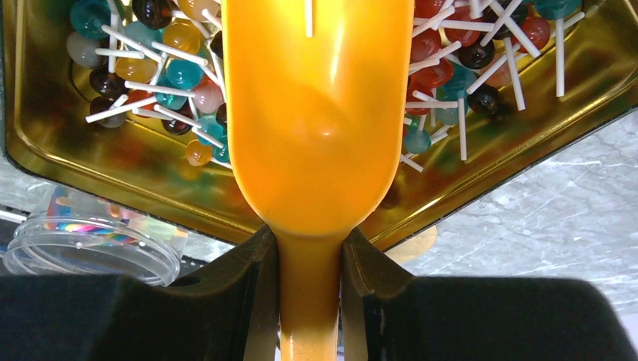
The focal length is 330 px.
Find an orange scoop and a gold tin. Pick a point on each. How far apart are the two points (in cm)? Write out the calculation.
Orange scoop: at (316, 112), depth: about 10.3 cm
Gold tin: at (113, 172), depth: about 15.0 cm
Difference across the image: about 9.7 cm
Depth difference = 15.0 - 10.3 = 4.7 cm
Total distance = sqrt(difference across the image^2 + depth difference^2) = sqrt(9.7^2 + 4.7^2) = 10.8 cm
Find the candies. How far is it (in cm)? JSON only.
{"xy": [150, 67], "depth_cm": 14.1}
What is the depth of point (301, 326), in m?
0.12
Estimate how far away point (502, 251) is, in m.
0.29
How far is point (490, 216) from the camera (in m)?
0.25
